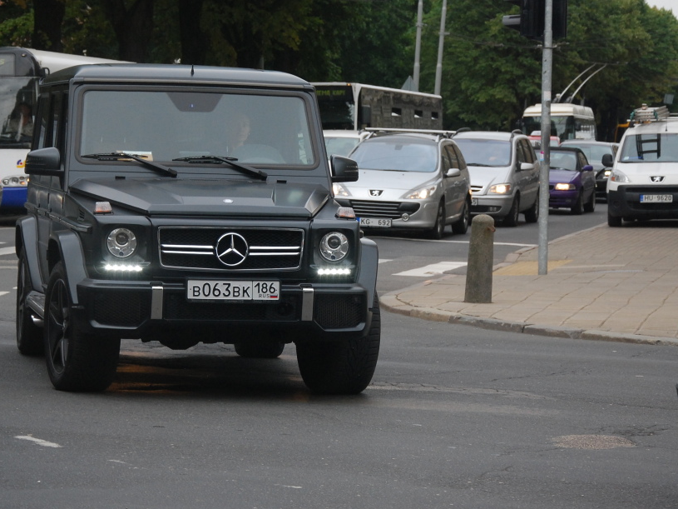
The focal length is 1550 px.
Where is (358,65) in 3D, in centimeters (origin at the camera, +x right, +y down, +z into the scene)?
(96, -909, 7467)

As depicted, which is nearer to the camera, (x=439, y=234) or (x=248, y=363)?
(x=248, y=363)

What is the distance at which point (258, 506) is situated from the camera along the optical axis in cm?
609

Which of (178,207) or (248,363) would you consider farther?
(248,363)

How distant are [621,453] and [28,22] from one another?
154 feet

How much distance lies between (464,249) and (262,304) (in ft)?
51.8

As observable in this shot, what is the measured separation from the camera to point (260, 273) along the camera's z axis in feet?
28.3

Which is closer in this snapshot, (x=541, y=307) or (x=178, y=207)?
(x=178, y=207)

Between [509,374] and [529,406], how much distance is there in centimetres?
156

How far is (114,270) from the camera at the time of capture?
28.0 ft

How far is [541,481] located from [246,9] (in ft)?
127

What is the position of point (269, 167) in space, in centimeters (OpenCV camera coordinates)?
(-43, -53, 954)

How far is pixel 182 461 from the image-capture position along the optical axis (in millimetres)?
6986

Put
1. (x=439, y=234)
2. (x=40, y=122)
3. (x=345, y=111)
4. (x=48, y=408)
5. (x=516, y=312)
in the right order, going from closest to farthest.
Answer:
(x=48, y=408), (x=40, y=122), (x=516, y=312), (x=439, y=234), (x=345, y=111)

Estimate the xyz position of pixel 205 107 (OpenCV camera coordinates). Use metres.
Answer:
(-0.84, -0.91, 9.65)

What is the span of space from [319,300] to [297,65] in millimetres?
43495

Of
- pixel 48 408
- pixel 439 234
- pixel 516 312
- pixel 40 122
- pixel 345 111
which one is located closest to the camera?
pixel 48 408

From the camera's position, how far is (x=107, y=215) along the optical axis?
338 inches

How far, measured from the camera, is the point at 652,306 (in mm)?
15401

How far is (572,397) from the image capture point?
31.8 ft

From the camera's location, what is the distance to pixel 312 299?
8639 mm

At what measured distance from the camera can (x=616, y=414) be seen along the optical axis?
29.7 feet

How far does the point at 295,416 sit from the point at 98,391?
1.32 meters
